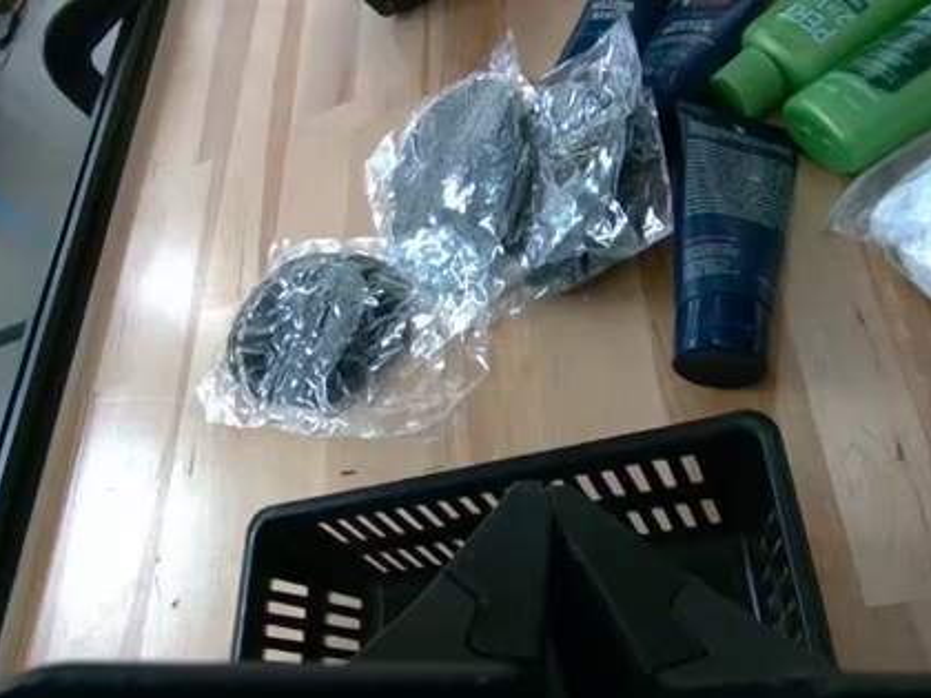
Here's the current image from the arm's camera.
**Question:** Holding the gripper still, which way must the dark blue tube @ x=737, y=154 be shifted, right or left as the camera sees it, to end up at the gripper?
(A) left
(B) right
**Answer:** (A)

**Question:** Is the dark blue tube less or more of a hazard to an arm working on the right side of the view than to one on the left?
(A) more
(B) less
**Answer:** (A)

